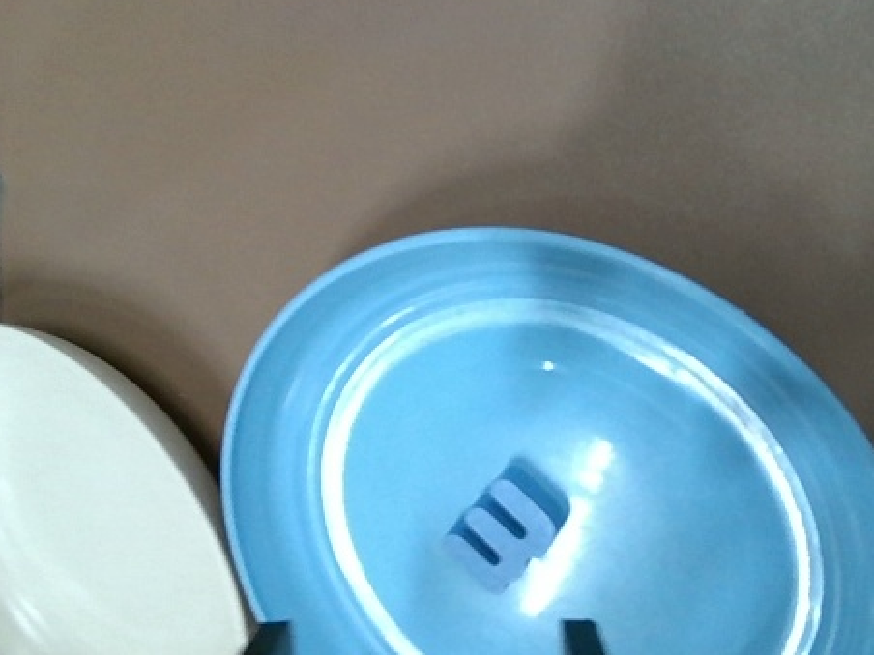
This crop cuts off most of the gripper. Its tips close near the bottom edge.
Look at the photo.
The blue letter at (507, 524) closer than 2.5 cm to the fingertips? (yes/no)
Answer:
No.
